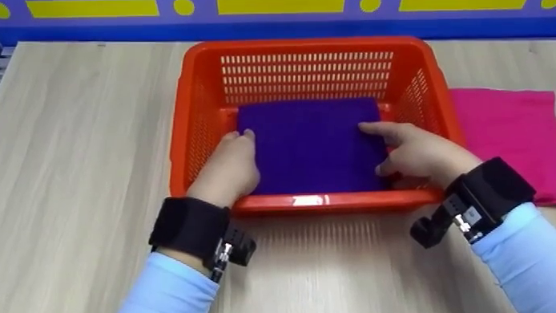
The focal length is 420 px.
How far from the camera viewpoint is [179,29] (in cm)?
77.1

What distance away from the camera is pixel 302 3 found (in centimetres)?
73.7

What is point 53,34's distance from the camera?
772 millimetres

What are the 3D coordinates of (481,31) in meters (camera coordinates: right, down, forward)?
(0.374, -0.230, 0.791)

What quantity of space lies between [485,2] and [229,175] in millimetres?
582

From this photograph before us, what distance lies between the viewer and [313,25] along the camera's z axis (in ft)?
2.55

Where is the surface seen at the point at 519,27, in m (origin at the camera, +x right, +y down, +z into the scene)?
(0.441, -0.235, 0.785)

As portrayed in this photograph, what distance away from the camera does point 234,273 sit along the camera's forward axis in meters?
0.53

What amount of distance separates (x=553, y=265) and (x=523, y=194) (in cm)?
6.8

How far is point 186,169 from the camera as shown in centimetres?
49.5

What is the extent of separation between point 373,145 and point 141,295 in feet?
1.13

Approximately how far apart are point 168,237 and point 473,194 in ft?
0.97

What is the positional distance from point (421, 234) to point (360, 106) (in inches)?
8.62

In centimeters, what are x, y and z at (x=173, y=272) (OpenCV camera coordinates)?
(-9.5, 10.5, 37.9)

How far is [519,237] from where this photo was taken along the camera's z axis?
0.38m

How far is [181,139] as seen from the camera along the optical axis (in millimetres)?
513

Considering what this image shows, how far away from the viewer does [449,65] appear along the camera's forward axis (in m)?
0.74

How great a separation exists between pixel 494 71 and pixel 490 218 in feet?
1.38
